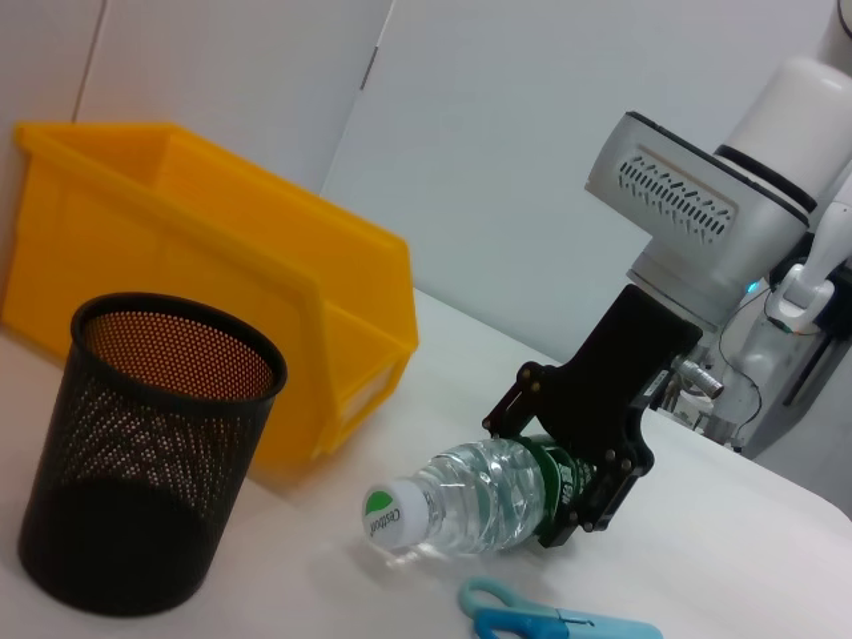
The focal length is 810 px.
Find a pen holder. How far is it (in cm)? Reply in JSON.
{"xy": [135, 485], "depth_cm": 30.3}
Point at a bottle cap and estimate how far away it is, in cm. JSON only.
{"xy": [394, 509], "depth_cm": 36.9}
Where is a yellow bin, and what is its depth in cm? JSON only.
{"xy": [135, 207], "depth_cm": 41.4}
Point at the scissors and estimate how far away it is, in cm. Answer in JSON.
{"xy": [525, 618], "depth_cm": 40.3}
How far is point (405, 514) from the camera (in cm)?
36.7
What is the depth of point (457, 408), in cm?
61.6
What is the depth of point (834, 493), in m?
1.902
